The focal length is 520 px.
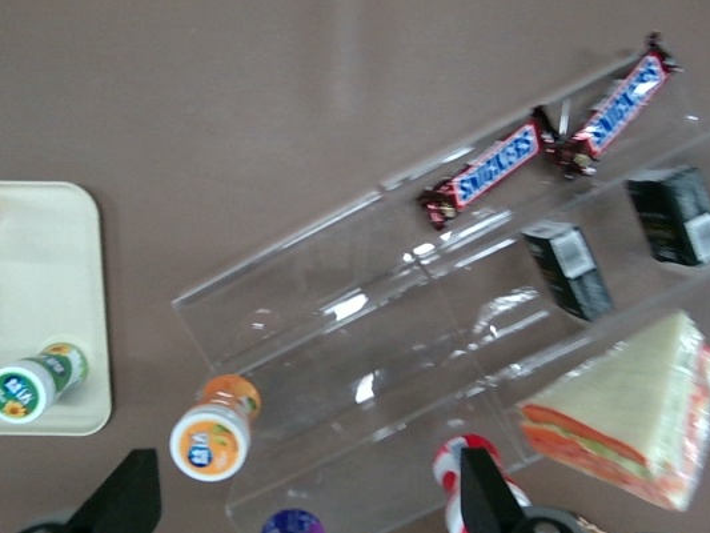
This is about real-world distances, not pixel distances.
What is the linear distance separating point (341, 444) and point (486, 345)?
0.620 ft

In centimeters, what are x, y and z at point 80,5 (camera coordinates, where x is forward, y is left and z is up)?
(48.8, 26.3, 25.0)

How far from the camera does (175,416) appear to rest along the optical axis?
547 millimetres

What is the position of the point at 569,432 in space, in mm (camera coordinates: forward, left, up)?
(344, -144, -112)

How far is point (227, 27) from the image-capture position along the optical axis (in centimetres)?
49.4

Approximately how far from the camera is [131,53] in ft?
1.625

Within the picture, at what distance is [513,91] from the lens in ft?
1.658

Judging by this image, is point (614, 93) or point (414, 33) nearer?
point (614, 93)

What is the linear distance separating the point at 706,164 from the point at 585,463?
13.39 inches

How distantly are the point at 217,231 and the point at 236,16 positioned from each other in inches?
8.17

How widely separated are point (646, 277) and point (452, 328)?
0.204 m

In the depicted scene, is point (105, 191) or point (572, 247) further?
point (105, 191)

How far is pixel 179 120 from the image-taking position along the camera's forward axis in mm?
505

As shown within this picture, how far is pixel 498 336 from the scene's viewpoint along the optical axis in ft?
1.768

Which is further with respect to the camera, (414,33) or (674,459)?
(414,33)

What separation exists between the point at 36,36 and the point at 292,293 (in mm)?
352

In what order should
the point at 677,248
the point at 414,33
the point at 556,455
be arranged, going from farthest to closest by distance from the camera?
the point at 414,33, the point at 677,248, the point at 556,455

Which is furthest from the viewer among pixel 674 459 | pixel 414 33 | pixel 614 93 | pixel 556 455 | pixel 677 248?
pixel 414 33

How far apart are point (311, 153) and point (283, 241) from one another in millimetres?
92

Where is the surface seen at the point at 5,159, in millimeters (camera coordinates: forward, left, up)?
(506, 350, 108)

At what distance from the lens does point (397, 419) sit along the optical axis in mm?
548

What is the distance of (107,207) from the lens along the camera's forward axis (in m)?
0.516

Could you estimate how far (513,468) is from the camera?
50.3cm
